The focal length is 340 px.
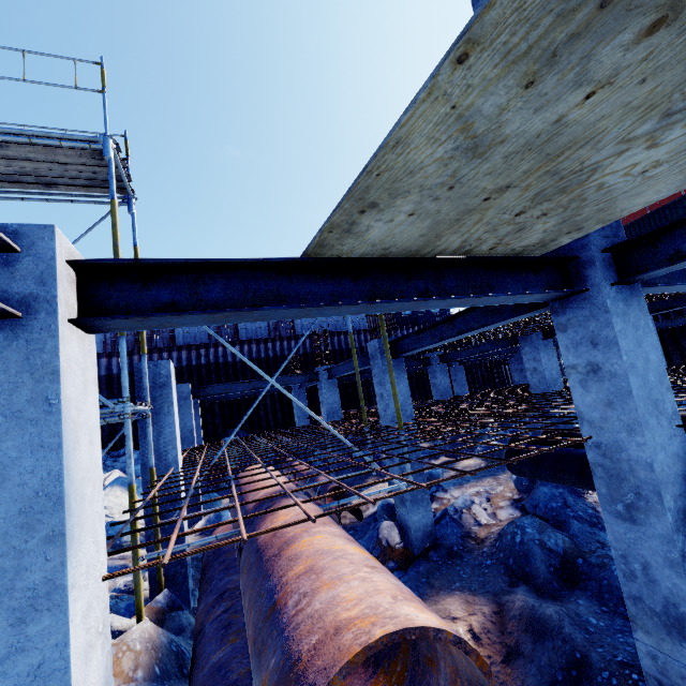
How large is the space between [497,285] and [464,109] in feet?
7.29

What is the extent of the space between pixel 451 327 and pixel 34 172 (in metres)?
7.37

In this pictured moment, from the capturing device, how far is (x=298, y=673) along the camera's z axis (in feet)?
6.00

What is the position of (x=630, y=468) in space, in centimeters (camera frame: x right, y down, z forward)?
(279, 122, 332)

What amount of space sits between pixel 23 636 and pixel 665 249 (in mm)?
5143

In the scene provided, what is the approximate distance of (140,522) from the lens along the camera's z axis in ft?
33.6

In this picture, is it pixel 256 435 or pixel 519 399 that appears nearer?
pixel 519 399

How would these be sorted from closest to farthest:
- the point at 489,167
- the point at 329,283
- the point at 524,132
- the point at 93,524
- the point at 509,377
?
the point at 524,132 < the point at 489,167 < the point at 93,524 < the point at 329,283 < the point at 509,377

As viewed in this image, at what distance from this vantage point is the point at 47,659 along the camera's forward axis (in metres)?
1.55

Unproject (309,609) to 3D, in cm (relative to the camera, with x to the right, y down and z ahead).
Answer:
(-22, 171, 220)

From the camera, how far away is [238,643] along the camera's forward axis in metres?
3.57

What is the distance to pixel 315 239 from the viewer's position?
2258 mm

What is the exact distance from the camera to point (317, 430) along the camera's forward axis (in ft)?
31.3

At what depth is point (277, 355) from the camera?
72.2ft

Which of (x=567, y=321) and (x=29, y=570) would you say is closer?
(x=29, y=570)

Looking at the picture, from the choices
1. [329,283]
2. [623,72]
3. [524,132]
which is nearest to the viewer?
[623,72]

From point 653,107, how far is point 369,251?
1628 mm

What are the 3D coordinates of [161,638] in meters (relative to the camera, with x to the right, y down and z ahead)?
(-2.12, 3.45, 4.01)

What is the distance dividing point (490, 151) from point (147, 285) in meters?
2.15

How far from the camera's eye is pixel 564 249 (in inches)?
147

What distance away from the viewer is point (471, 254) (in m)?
3.01

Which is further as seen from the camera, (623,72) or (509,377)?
(509,377)

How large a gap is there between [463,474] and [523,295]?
68.4 inches
